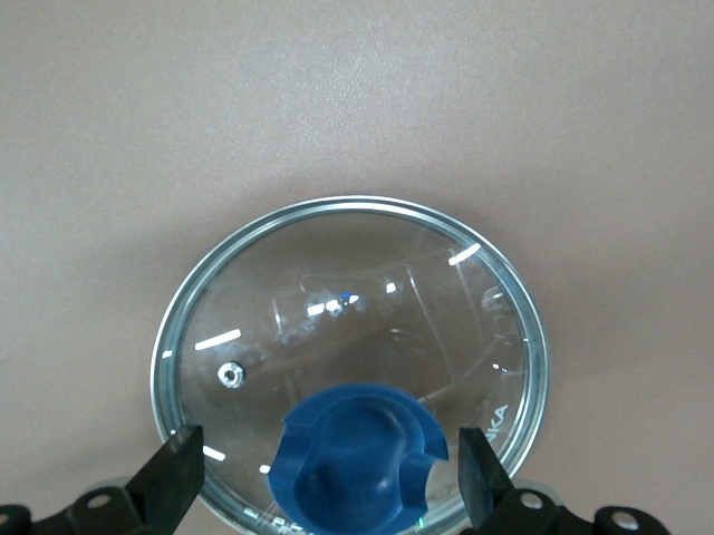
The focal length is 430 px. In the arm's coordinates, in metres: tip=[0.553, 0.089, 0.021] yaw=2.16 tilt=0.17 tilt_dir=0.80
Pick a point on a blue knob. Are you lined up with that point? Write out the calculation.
Blue knob: pixel (364, 463)
Where the gripper would land: (333, 435)
Error right in the image ≈ 0.010 m
Error up in the image ≈ 0.003 m
Image right, in the arm's axes = (cos(yaw), sin(yaw)) = (cos(2.16), sin(2.16)) = (-0.556, 0.831)
Image up, in the arm's axes = (-sin(yaw), cos(yaw)) = (-0.831, -0.556)
Move = error right * image right + error up * image up = 0.010 * (-0.556, 0.831) + 0.003 * (-0.831, -0.556) = (-0.008, 0.007) m
New position = tip + move = (0.553, 0.089) + (-0.008, 0.007) = (0.545, 0.096) m
Length of the move = sqrt((-0.008)^2 + 0.007^2) = 0.011 m
Lined up (within 0.02 m)? 0.011 < 0.02, so yes
